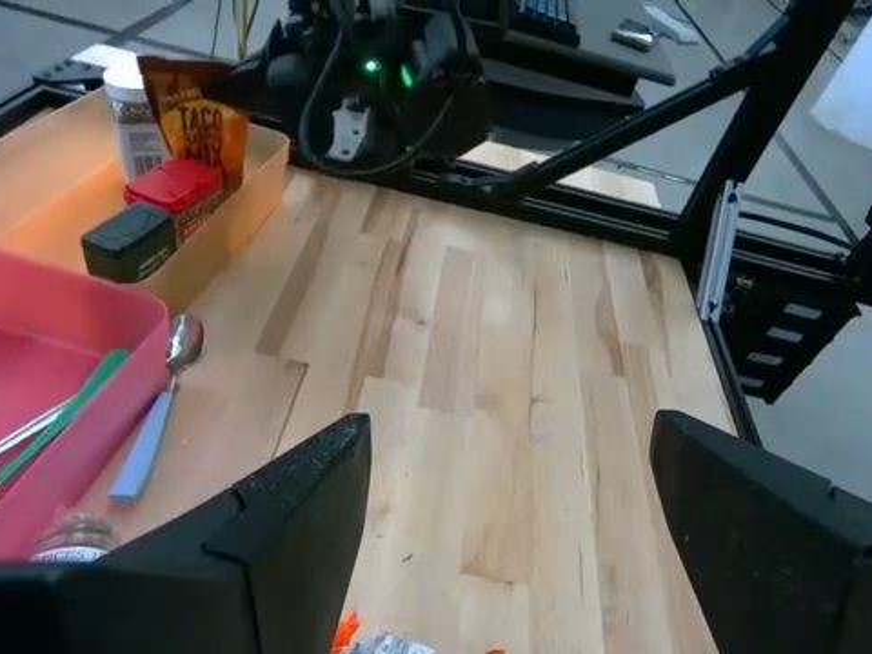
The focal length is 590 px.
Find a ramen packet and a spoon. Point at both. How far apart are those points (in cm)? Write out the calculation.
Ramen packet: pixel (204, 126), depth ≈ 47.2 cm
Spoon: pixel (188, 333), depth ≈ 42.6 cm
Difference in the image plane ≈ 16.7 cm
Depth difference = 47.2 - 42.6 = 4.6 cm
Straight-line distance = √(difference in the image plane² + depth difference²) = √(16.7² + 4.6²) = 17.3 cm
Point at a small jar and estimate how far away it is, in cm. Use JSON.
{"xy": [142, 151], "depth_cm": 51.7}
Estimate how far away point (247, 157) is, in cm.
58.0
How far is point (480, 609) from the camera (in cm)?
34.7
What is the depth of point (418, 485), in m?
0.40
